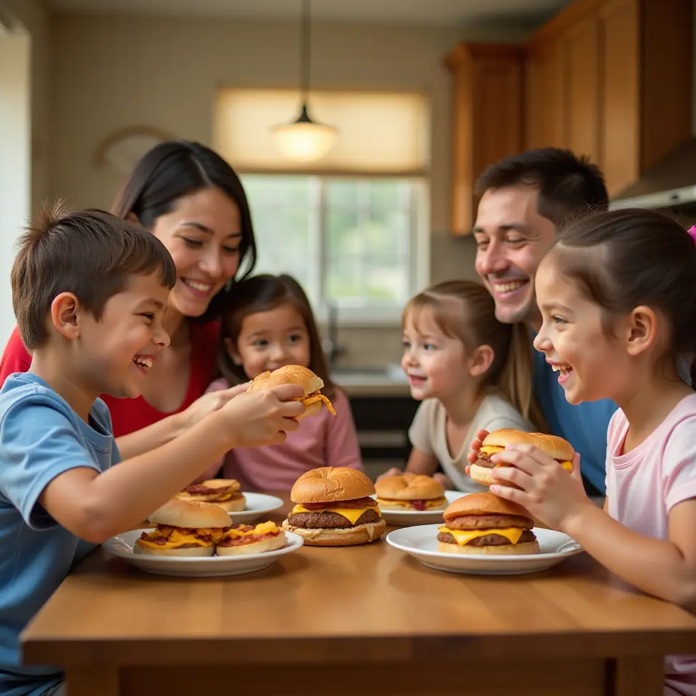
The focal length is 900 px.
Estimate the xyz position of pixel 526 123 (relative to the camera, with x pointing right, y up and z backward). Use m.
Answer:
(1.14, 1.43, -5.74)

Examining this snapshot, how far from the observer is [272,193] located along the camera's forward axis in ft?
20.2

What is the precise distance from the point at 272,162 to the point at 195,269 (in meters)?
3.75

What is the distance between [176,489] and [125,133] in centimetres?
502

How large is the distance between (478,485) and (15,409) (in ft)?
3.84

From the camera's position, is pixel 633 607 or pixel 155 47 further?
pixel 155 47

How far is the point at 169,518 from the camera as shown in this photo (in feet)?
4.20

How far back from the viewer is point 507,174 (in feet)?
7.54

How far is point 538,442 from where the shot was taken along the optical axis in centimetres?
133

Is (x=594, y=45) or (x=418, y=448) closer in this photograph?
(x=418, y=448)

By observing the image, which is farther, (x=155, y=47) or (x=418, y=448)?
(x=155, y=47)

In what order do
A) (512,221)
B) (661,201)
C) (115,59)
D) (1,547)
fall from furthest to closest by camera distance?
(115,59) → (661,201) → (512,221) → (1,547)

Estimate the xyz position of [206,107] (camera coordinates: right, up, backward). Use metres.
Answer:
(-0.93, 1.58, -5.91)

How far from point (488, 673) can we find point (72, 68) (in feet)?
18.5

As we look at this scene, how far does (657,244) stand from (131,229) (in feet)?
2.80

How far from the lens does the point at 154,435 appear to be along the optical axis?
1917 mm

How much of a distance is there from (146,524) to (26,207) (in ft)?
12.2

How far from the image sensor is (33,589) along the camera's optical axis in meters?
1.31

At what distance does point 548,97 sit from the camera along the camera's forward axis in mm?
5482

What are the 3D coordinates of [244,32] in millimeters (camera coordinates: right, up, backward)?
(-681, 2079, -5923)

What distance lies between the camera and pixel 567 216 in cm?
202

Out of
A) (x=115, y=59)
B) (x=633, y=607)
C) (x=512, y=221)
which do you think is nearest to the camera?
(x=633, y=607)

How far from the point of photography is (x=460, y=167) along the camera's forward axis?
5870 millimetres
